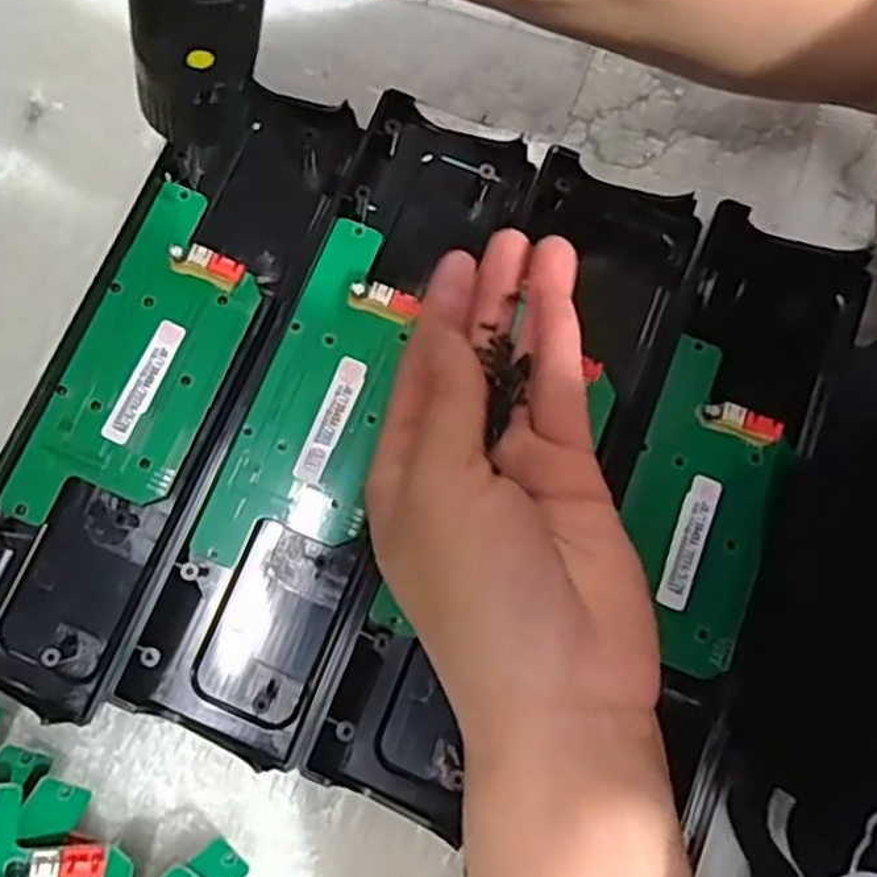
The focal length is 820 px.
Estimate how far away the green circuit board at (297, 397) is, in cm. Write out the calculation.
Edges: (375, 228), (222, 568)
Physical size ~ 13.9 cm
Apparent size = sqrt((375 - 222)**2 + (568 - 228)**2) = 373 px
Depth = focal length * physical size / apparent size = 820 * 13.9 / 373 = 30.6 cm
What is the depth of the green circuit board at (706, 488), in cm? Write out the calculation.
Edges: (683, 336), (708, 679)
Physical size ~ 12.5 cm
Apparent size = sqrt((708 - 683)**2 + (679 - 336)**2) = 344 px
Depth = focal length * physical size / apparent size = 820 * 12.5 / 344 = 29.8 cm
